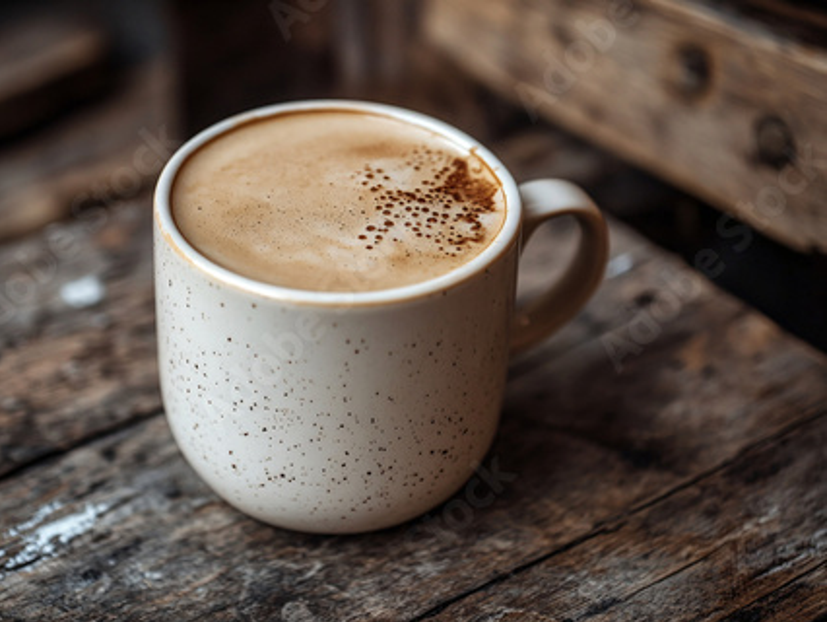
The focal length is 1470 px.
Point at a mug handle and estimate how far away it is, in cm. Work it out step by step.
Pixel: (579, 267)
Edge pixels: (546, 337), (571, 183)
Size in pixels = sqrt((571 - 546)^2 + (337 - 183)^2) = 156 px
Actual size: about 4.0 cm
Depth = focal length * actual size / size in pixels = 1470 * 4.0 / 156 = 37.7 cm
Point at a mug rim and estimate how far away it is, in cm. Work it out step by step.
Pixel: (317, 294)
Edge pixels: (154, 205), (519, 216)
Size in pixels = sqrt((519 - 154)^2 + (216 - 205)^2) = 365 px
Actual size: about 8.2 cm
Depth = focal length * actual size / size in pixels = 1470 * 8.2 / 365 = 33.0 cm
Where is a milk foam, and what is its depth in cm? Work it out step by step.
Pixel: (338, 201)
Edge pixels: (171, 197), (505, 208)
Size in pixels = sqrt((505 - 171)^2 + (208 - 197)^2) = 334 px
Actual size: about 7.9 cm
Depth = focal length * actual size / size in pixels = 1470 * 7.9 / 334 = 34.8 cm
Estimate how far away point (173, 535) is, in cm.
36.3
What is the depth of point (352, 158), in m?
0.36
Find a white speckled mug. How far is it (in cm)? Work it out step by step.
Pixel: (352, 362)
Edge pixels: (169, 424), (604, 261)
Size in pixels = sqrt((604 - 169)^2 + (424 - 261)^2) = 465 px
Actual size: about 10.5 cm
Depth = focal length * actual size / size in pixels = 1470 * 10.5 / 465 = 33.2 cm
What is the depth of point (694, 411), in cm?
39.6
